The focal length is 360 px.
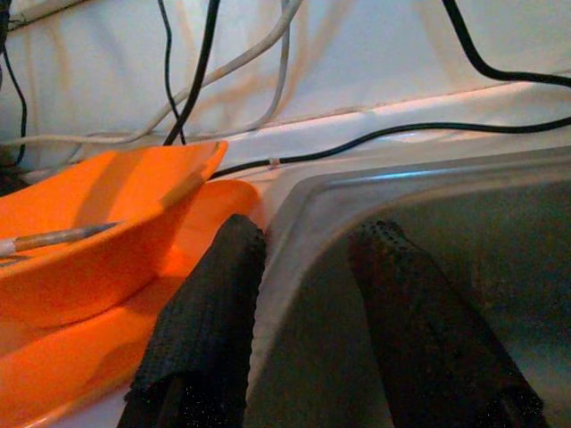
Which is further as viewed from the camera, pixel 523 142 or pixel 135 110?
pixel 135 110

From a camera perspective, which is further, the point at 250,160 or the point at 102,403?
the point at 250,160

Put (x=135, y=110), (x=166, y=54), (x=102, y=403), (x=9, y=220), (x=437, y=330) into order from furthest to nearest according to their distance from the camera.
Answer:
1. (x=135, y=110)
2. (x=166, y=54)
3. (x=9, y=220)
4. (x=102, y=403)
5. (x=437, y=330)

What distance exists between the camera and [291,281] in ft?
0.623

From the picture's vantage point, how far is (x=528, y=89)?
28.0 centimetres

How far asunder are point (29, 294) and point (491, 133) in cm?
32.7

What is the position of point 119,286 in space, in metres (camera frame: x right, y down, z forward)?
(-0.083, 0.039, 0.180)

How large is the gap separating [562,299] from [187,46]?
386 millimetres

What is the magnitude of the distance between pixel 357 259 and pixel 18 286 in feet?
0.399

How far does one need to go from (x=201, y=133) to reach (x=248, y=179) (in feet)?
0.284

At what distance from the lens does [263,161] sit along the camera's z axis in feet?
1.191

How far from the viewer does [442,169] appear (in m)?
0.265

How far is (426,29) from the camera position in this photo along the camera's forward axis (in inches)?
11.42

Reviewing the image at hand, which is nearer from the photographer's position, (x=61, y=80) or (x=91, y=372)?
(x=91, y=372)

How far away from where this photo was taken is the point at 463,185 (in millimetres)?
243

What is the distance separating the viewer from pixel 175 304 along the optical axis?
0.066m

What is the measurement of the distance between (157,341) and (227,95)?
337mm

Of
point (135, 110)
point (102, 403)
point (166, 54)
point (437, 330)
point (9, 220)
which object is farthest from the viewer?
point (135, 110)

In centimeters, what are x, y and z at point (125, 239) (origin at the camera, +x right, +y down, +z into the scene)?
(-6.5, 1.3, 14.6)

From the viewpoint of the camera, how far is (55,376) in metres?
0.160

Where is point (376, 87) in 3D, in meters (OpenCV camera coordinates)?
(0.085, -0.111, 0.325)

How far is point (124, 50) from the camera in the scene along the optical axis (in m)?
0.380

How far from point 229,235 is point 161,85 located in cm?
34.8
